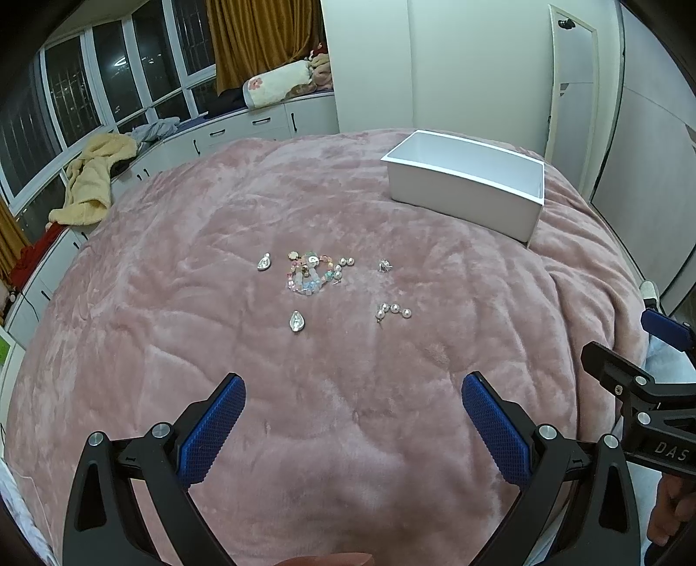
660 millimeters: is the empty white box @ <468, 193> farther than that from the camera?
nope
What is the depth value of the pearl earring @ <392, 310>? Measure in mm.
I'd estimate 345 millimeters.
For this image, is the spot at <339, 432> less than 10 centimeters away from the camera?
nope
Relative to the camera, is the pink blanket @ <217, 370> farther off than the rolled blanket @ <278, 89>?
nope
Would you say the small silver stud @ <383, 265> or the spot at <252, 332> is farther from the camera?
That's the small silver stud @ <383, 265>.
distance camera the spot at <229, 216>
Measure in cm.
Maybe 49.0 centimeters.
